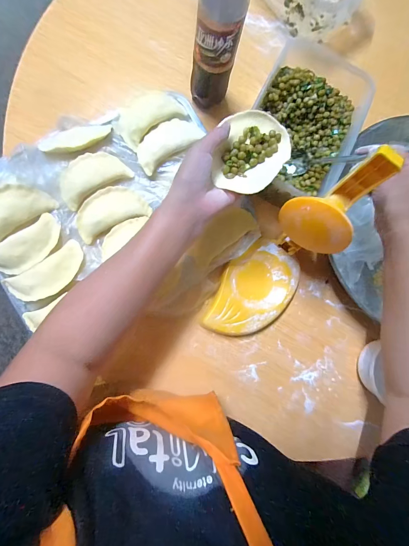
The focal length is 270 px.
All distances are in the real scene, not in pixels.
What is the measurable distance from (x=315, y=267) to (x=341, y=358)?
0.525ft

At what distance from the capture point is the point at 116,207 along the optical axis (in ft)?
1.286

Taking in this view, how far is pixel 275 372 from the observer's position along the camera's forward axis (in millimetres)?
450

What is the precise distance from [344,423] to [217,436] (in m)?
0.276

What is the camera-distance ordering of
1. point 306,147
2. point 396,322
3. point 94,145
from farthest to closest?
1. point 306,147
2. point 94,145
3. point 396,322

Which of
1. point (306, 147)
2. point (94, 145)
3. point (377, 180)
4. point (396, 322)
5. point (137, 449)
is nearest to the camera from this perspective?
point (137, 449)

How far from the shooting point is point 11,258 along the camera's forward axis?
14.46 inches

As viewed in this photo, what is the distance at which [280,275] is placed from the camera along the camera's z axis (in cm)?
45.4

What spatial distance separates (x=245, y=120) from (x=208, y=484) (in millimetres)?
388

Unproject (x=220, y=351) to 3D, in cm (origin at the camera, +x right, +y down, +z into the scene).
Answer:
(2.6, 12.7, 44.0)

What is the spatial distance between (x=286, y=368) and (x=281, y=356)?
0.021m

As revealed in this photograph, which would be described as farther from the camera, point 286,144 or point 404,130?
point 404,130

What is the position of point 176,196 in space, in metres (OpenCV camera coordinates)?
(-0.032, -0.086, 0.305)

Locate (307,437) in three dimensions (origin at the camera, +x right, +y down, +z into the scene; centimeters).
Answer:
(16.5, 26.3, 43.9)

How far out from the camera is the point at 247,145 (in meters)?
0.342

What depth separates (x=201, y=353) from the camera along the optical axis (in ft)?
1.429

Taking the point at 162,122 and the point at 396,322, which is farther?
the point at 162,122

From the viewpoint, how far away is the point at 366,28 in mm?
529

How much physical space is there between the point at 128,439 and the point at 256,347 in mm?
259

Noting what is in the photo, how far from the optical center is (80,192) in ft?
1.288

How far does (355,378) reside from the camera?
1.512ft

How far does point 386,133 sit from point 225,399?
1.768 ft

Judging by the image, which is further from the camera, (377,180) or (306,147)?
(306,147)
